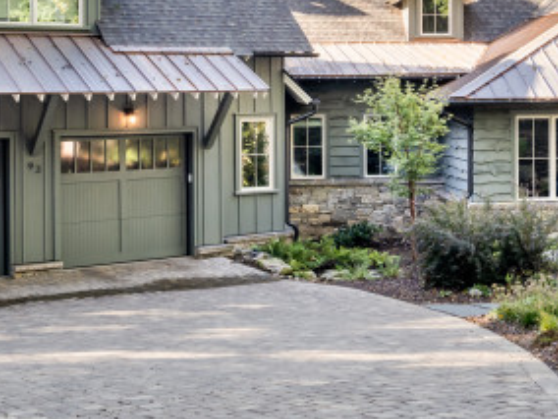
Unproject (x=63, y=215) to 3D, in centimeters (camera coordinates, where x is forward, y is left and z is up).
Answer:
(1564, 318, -5)

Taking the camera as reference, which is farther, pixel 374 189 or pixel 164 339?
pixel 374 189

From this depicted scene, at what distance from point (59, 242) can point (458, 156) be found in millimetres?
7813

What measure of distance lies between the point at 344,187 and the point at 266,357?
1129 centimetres

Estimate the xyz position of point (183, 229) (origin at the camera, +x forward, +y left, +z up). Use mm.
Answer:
(16905, 1516, -289)

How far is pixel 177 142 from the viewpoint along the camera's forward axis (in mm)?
16651

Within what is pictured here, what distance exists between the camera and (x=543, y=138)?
18322 mm

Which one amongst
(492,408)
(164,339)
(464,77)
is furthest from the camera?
(464,77)

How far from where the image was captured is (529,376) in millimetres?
8733

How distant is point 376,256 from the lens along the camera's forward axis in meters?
16.2

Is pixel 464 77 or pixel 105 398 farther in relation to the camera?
pixel 464 77

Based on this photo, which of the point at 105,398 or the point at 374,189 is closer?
the point at 105,398

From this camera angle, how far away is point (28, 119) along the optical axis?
15.0 m

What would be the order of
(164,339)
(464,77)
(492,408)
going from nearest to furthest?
(492,408) → (164,339) → (464,77)

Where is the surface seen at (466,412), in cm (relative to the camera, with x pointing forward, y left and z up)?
(765, -141, -150)

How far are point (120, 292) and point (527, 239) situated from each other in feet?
18.3

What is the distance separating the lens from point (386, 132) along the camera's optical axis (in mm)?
17338

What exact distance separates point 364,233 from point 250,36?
163 inches

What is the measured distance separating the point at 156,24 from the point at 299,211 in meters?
6.14

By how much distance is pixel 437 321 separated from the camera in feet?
38.4

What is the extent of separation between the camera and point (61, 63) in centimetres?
1453

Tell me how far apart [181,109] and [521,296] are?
22.5 ft

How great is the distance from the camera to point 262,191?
1756 cm
